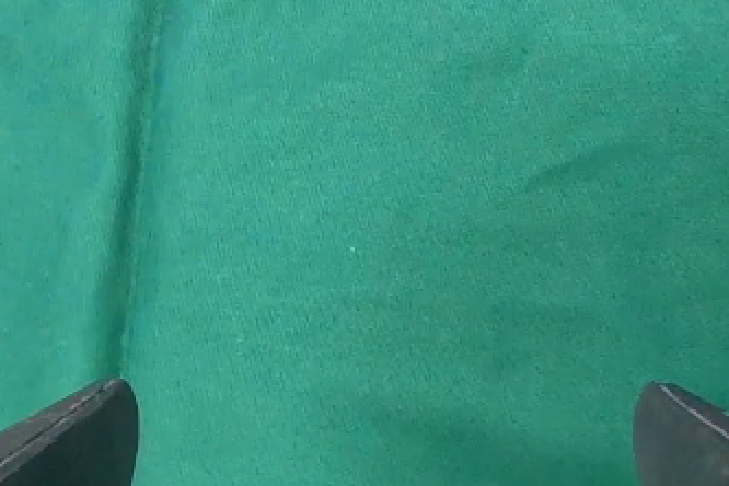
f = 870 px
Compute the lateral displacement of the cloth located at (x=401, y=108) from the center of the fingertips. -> Right: 0.007m
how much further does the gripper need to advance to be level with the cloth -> 0.098m
